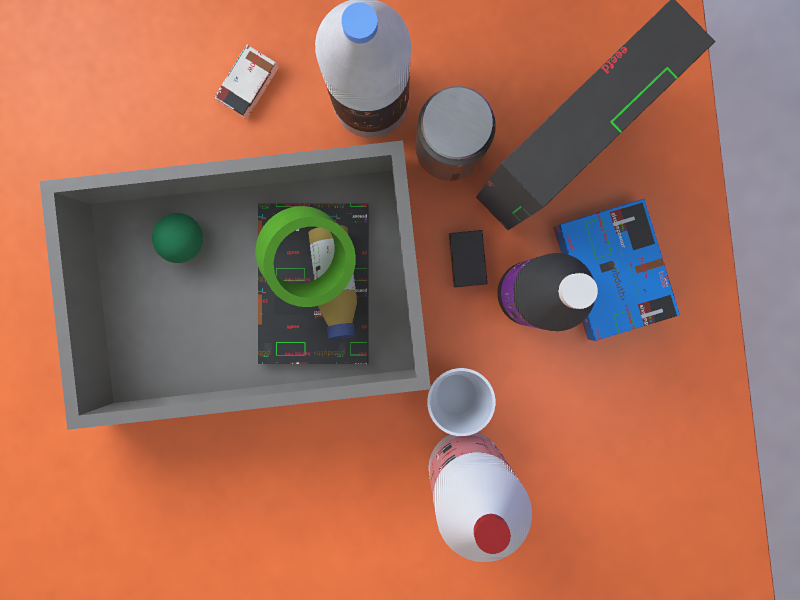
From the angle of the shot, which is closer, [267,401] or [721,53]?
[267,401]

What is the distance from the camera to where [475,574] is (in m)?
1.08

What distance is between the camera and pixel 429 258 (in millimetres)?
1082

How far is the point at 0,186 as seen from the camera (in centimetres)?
108.2

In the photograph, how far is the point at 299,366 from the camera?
3.541 feet

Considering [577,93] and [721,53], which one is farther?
[721,53]

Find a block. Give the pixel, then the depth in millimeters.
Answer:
(468,258), 1061 millimeters

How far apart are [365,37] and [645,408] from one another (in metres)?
0.56

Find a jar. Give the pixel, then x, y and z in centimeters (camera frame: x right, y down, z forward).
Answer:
(454, 132), at (5.5, -16.8, 93.1)

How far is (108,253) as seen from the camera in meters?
1.08

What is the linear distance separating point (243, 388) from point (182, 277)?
14.8cm

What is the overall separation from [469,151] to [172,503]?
1.753 ft

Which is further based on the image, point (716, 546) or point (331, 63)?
point (716, 546)

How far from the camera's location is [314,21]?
108.2 cm

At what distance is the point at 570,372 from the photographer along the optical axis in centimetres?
108.2

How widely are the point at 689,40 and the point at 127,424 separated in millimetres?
735

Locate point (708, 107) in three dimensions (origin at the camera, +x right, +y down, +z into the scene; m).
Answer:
(0.360, -0.225, 1.082)

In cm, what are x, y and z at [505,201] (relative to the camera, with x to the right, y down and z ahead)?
(10.7, -10.0, 94.3)

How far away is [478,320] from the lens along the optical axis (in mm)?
1082
